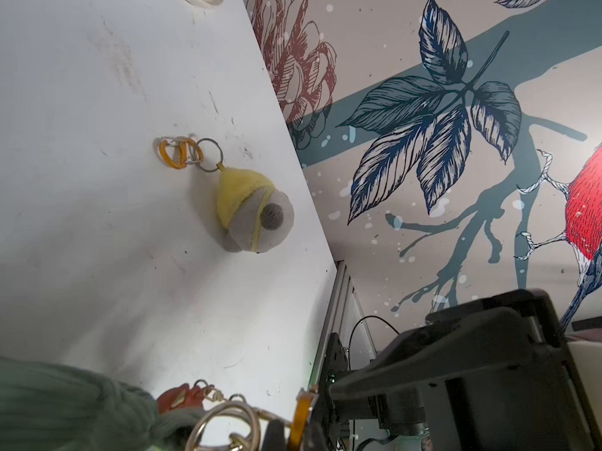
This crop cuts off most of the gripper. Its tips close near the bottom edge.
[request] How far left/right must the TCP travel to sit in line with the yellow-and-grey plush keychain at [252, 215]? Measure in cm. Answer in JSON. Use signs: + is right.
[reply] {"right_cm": -3.8}
